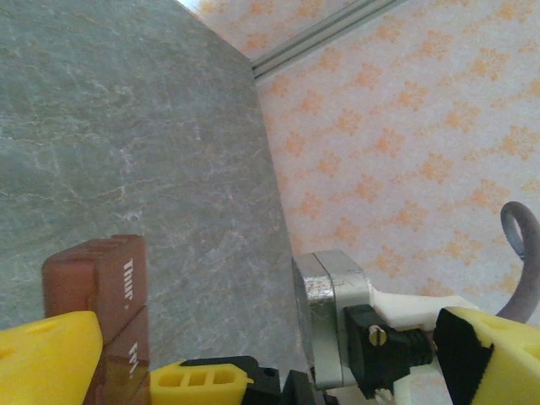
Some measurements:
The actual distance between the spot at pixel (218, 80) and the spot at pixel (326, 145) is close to 25 cm.
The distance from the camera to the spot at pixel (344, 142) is 67 cm.
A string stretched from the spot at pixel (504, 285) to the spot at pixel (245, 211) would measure 43 cm.
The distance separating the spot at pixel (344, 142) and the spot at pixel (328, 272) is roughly 58 cm.
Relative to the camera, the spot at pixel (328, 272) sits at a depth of 12 cm.
